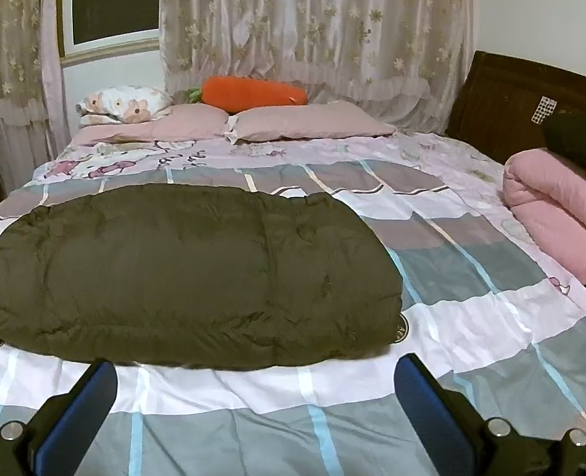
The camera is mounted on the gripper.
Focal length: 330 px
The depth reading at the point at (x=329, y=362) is 0.40 meters.
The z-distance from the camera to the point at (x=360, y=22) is 1.43 meters.
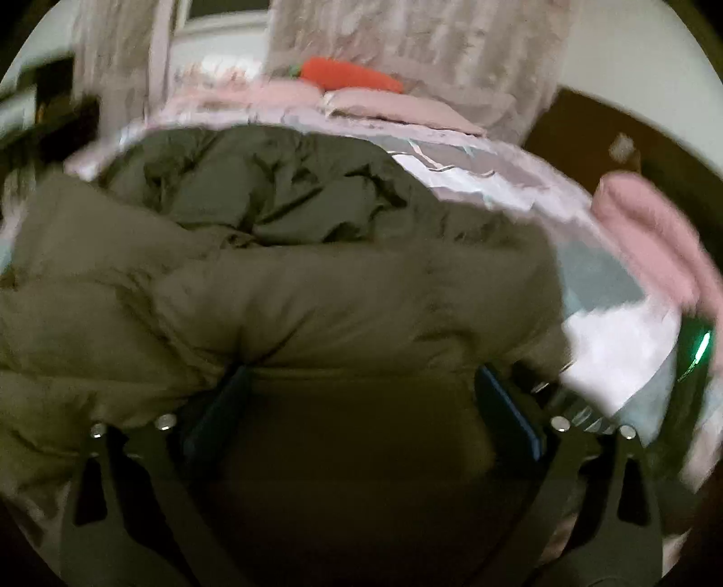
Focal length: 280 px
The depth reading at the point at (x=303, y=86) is 0.94 meters.
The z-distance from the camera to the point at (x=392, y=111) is 0.91 meters.
